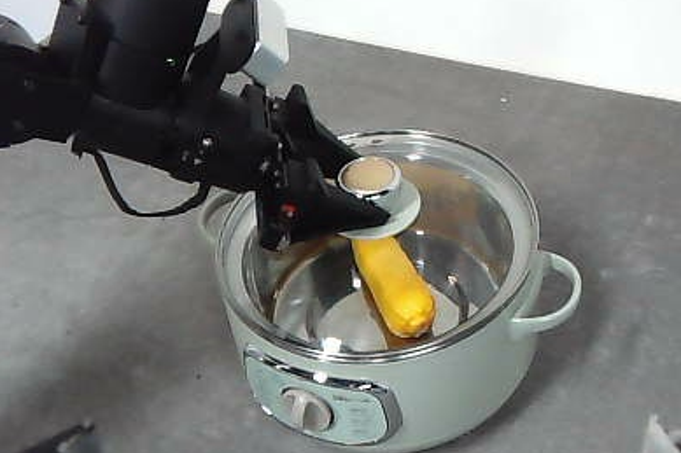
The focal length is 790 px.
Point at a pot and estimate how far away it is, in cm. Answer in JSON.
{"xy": [365, 390], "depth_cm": 51.7}
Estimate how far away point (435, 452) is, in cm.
60.7
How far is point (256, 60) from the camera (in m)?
0.44
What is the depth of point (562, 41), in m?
0.88
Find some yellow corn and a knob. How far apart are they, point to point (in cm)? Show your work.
Yellow corn: pixel (400, 291), depth ~ 58.9 cm
Knob: pixel (307, 410), depth ~ 53.8 cm
Difference in the image plane ~ 10.4 cm
Depth difference = 58.9 - 53.8 = 5.1 cm
Total distance = sqrt(difference in the image plane**2 + depth difference**2) = sqrt(10.4**2 + 5.1**2) = 11.6 cm
